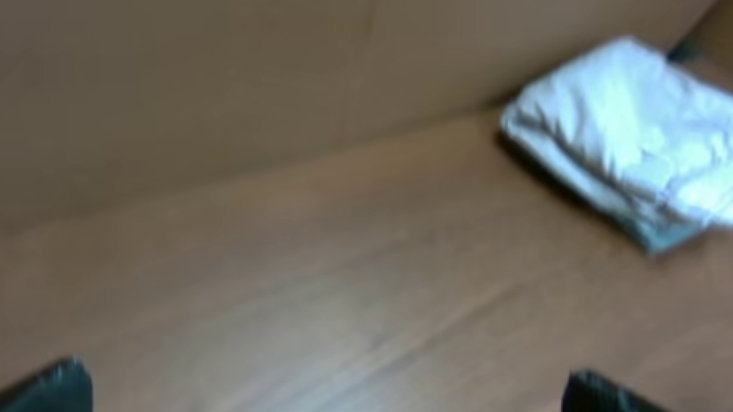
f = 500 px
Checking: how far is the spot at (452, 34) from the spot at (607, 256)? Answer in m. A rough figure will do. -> approx. 0.31 metres
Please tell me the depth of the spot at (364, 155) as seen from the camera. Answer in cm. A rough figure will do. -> approx. 63 centimetres
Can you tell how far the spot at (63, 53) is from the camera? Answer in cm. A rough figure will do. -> approx. 38 centimetres
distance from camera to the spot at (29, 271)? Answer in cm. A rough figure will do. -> approx. 47 centimetres
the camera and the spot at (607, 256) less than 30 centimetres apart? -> no
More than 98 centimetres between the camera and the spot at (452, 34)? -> no
